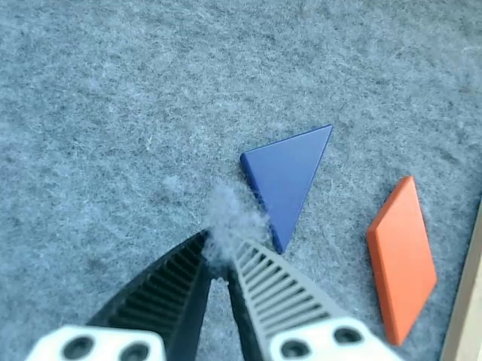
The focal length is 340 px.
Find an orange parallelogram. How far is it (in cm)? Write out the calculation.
Pixel: (401, 256)
Edge pixels: (371, 267), (432, 255)
Size in pixels = sqrt((432 - 371)^2 + (267 - 255)^2) = 62 px
Actual size ≈ 2.7 cm
Depth = focal length * actual size / size in pixels = 340 * 2.7 / 62 = 14.8 cm
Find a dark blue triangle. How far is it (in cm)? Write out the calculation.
Pixel: (288, 177)
Edge pixels: (241, 165), (309, 190)
Size in pixels = sqrt((309 - 241)^2 + (190 - 165)^2) = 72 px
Actual size ≈ 3.1 cm
Depth = focal length * actual size / size in pixels = 340 * 3.1 / 72 = 14.6 cm
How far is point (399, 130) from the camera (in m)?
0.168
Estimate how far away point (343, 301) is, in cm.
14.5
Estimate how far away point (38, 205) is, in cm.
13.7
